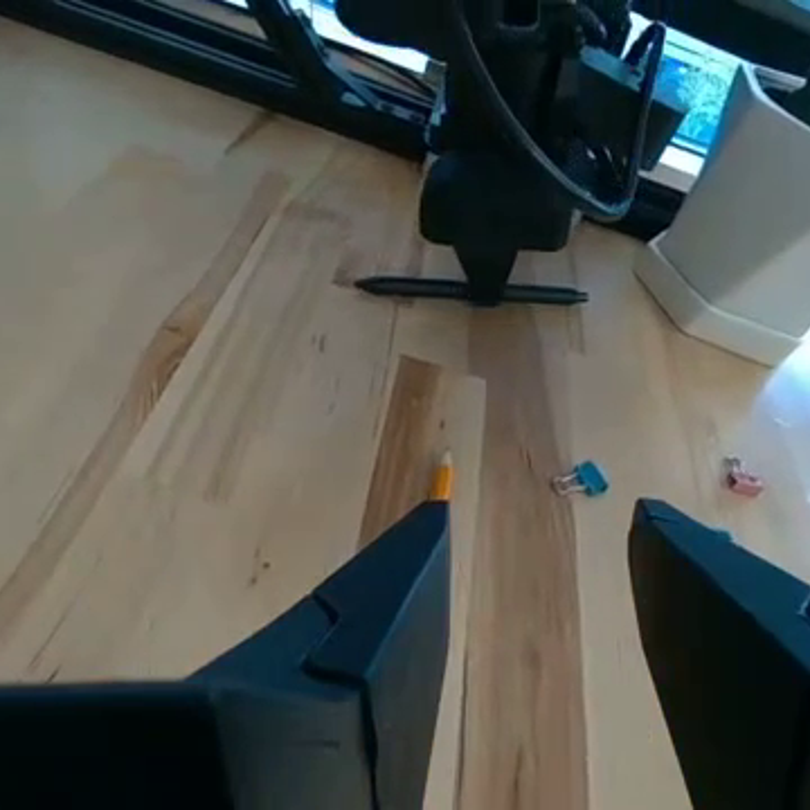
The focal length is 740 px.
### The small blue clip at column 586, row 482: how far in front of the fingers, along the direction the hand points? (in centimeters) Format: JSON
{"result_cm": 20}

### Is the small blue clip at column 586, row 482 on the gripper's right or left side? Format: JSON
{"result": "right"}

